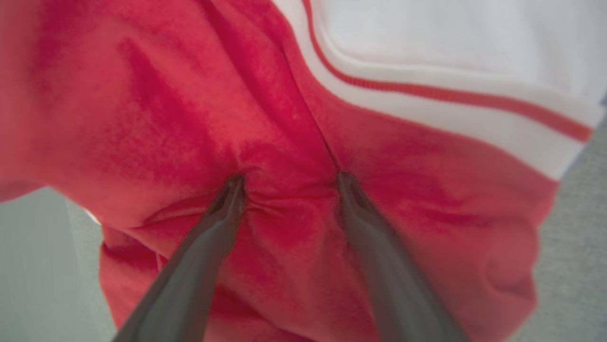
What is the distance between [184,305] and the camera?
0.057m

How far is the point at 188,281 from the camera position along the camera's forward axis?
0.061 meters

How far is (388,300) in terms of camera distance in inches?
2.38

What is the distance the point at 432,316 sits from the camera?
0.170ft

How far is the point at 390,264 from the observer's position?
2.53 inches

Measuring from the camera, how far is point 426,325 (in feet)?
0.166

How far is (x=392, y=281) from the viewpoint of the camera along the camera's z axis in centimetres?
6.1
